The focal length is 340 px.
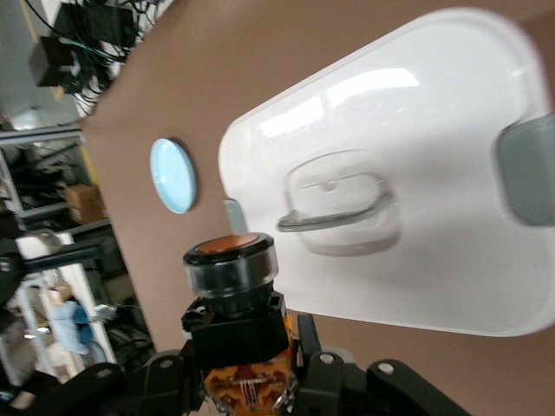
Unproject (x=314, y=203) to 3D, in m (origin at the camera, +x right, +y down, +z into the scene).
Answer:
(0.034, -0.006, 0.332)

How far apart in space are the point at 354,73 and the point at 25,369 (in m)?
0.394

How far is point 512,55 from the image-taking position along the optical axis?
195 mm

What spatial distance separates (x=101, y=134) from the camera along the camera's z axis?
110.7 cm

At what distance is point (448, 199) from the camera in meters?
0.241

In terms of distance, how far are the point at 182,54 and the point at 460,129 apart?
0.603 m

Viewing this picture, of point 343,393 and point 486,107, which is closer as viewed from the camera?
point 343,393

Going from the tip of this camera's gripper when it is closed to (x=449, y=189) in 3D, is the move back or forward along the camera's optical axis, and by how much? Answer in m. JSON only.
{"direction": "forward", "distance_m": 0.075}

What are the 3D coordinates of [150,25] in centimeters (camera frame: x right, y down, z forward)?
(-28.3, -40.4, 73.0)

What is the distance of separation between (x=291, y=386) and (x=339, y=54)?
1.367 ft

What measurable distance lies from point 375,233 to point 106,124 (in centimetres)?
102.6

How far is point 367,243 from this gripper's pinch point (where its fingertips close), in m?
0.168

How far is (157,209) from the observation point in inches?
37.37

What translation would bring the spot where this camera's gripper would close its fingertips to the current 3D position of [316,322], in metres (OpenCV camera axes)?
(0.077, 0.147, 0.446)

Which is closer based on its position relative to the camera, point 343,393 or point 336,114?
point 343,393

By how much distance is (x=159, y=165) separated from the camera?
2.736 ft

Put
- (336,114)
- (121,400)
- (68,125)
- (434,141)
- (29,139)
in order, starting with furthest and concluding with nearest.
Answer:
(68,125) > (29,139) > (336,114) > (434,141) > (121,400)

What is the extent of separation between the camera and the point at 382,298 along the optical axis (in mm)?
309

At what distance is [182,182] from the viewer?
78.4 cm

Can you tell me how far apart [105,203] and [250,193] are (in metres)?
1.066

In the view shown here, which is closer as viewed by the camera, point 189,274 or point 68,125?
point 189,274

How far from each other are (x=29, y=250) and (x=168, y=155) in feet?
1.695

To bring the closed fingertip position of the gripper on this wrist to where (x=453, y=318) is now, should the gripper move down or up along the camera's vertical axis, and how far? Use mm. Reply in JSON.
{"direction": "down", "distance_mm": 27}

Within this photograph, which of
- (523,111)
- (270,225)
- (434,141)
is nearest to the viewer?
(523,111)

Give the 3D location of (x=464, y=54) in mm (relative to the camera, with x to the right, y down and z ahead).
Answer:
(116, -98, 209)

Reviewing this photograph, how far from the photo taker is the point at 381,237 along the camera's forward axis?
29.2cm

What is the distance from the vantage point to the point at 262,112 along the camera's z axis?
344 mm
